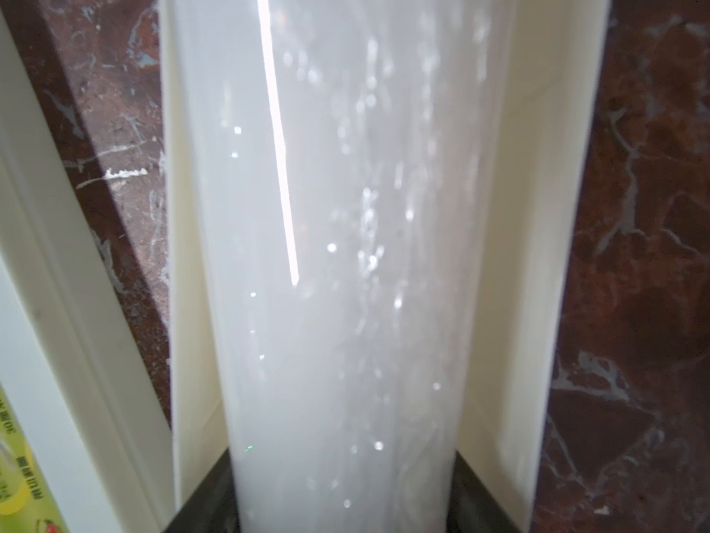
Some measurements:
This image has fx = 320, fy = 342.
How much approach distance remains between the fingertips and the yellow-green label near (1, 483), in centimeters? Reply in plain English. Along the gripper's pointing direction, the yellow-green label near (1, 483) lies ahead of the fingertips by 1.1 centimeters.
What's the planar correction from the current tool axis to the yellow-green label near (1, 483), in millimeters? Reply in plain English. The sideways and vertical offset from the gripper's axis to the yellow-green label near (1, 483) is 129 millimeters to the left and 32 millimeters down.
